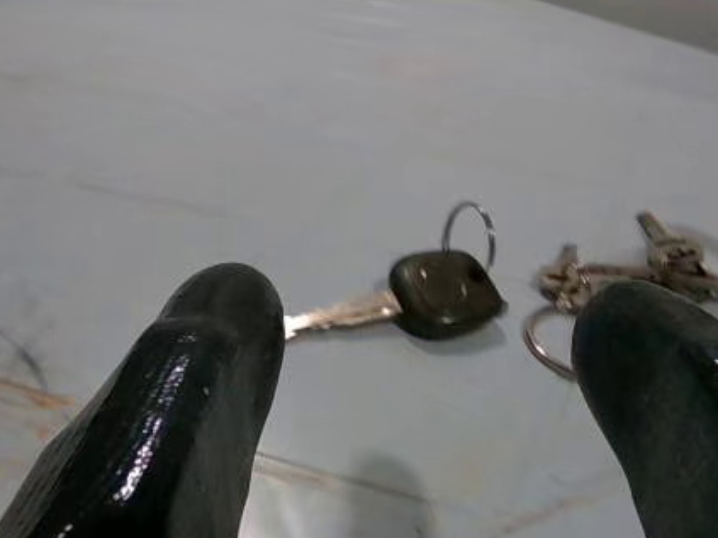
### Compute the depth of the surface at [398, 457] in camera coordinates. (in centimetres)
Seen from the camera, the surface at [398, 457] lies at a depth of 16.7 centimeters.

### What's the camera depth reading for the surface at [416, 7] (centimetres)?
Along the camera's viewing axis, the surface at [416, 7] is 76.3 centimeters out.

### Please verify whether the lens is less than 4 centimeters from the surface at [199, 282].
No.

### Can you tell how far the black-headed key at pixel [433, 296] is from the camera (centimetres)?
The black-headed key at pixel [433, 296] appears at a camera distance of 21.6 centimeters.

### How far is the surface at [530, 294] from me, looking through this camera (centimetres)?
The surface at [530, 294] appears at a camera distance of 23.5 centimeters.

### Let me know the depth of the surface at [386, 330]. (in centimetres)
Measured from the camera, the surface at [386, 330] is 21.1 centimeters away.

